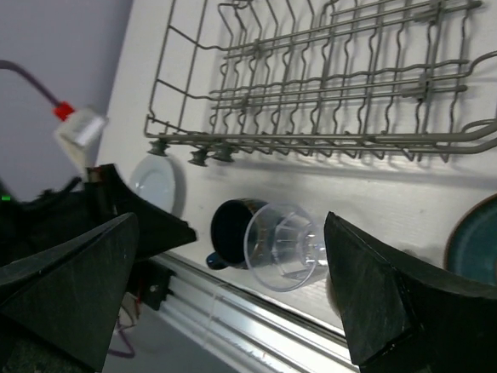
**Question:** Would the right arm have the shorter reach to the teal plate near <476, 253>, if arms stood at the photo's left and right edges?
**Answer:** yes

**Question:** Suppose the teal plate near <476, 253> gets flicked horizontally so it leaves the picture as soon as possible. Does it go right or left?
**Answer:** right

